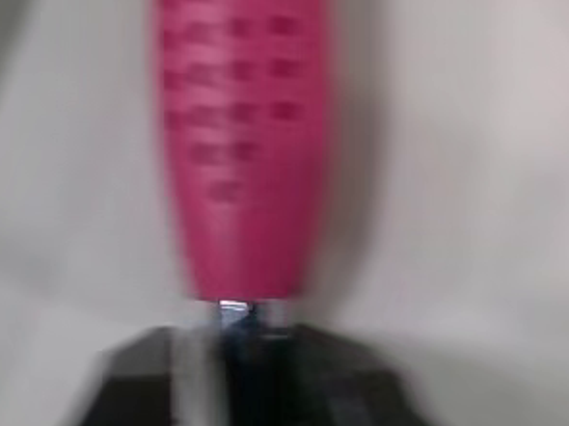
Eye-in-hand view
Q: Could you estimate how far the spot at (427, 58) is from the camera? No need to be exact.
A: 96 millimetres.
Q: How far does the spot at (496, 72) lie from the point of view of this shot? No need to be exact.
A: 95 millimetres.
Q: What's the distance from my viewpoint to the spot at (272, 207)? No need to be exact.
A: 86 millimetres.
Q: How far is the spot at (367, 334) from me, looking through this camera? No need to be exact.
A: 100 millimetres.
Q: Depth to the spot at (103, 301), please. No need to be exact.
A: 102 millimetres.
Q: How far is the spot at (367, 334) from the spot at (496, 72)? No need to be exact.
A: 35 millimetres.
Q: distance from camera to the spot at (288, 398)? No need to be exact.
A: 86 millimetres.
